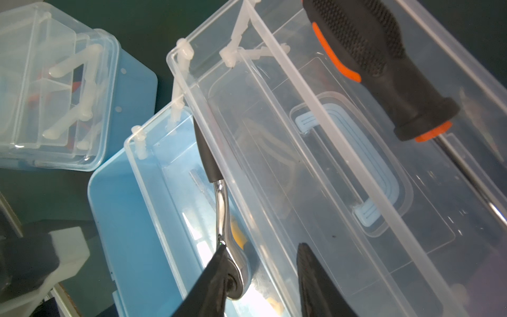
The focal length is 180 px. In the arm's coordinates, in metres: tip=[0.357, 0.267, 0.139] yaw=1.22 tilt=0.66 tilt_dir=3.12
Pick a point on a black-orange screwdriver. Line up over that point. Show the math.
Black-orange screwdriver: at (379, 63)
Spot straight below the gripper: (280, 219)
Gap right in the picture ≈ 0.061 m
Gap up in the picture ≈ 0.089 m
Picture right, in the arm's axes = (cos(yaw), sin(yaw)) = (cos(1.22), sin(1.22)) = (0.344, 0.939)
Picture up, in the arm's axes = (-sin(yaw), cos(yaw)) = (-0.939, 0.344)
Move = gap right × picture right + gap up × picture up = 0.061 × (0.344, 0.939) + 0.089 × (-0.939, 0.344) = (-0.063, 0.088) m
New position = tip + move = (0.357, 0.267) + (-0.063, 0.088) = (0.294, 0.355) m
Distance to move = √((-0.063)² + 0.088²) = 0.108 m
Lined up already (within 0.02 m)? 0.108 ≥ 0.02, so no
